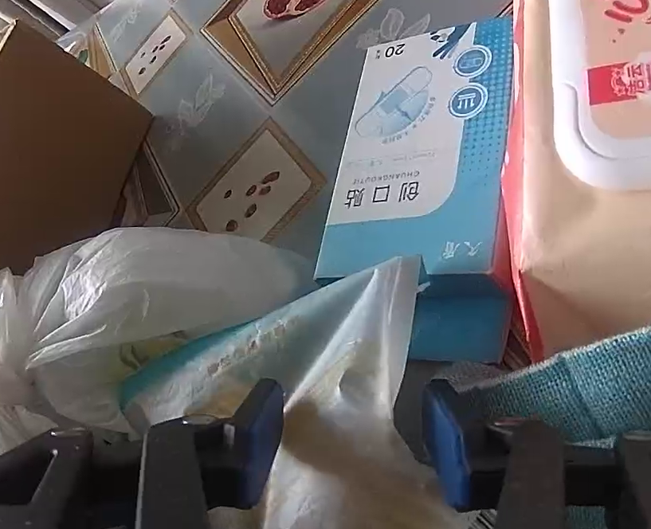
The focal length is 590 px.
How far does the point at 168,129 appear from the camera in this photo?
36.4cm

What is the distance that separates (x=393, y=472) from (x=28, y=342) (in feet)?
0.478

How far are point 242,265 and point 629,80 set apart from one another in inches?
5.68

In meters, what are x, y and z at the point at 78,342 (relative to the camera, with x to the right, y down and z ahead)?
(-0.084, 0.027, 0.190)

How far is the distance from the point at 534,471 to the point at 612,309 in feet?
0.234

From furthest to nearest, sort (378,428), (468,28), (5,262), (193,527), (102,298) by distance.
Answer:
(5,262) → (468,28) → (102,298) → (378,428) → (193,527)

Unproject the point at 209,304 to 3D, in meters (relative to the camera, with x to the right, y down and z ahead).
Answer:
(-0.039, 0.013, 0.199)

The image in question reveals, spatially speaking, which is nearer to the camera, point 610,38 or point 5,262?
point 610,38

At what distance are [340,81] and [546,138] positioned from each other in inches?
6.05

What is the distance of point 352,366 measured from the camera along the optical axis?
13.1 cm

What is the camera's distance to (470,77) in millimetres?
207

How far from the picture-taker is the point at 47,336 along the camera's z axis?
0.198 m

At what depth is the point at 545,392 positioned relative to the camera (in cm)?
14.0

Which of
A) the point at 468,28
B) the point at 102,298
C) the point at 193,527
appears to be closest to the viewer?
the point at 193,527

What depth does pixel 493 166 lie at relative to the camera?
0.186 meters

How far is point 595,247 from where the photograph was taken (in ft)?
0.434

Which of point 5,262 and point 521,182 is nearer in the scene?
point 521,182

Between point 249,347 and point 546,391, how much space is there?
0.076 m

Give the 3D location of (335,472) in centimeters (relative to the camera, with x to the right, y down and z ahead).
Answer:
(0.2, 4.5, 12.5)

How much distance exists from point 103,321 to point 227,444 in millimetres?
115

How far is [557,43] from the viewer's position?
0.503 feet

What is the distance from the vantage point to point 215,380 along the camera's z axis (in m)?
0.153
